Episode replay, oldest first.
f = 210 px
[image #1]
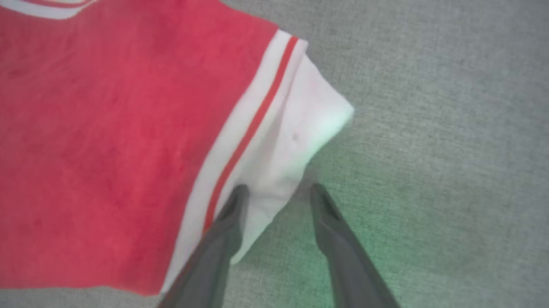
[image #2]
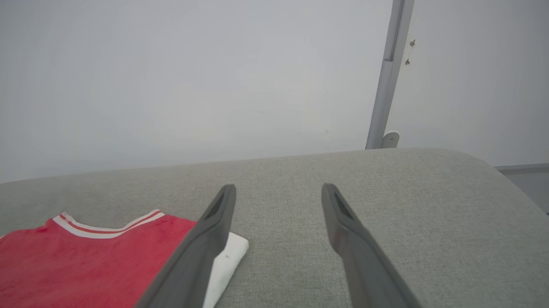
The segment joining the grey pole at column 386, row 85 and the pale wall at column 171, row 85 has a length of 47.5 cm.
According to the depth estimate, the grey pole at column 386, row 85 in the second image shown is 48.8 cm from the camera.
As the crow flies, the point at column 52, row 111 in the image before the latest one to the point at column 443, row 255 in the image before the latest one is 21.5 cm.
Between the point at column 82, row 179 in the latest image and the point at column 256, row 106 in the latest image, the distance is 36.2 cm.
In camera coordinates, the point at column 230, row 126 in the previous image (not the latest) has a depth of 10.2 cm.
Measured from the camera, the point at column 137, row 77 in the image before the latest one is 11.1 cm away.
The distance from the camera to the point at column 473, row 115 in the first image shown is 10.1 cm.
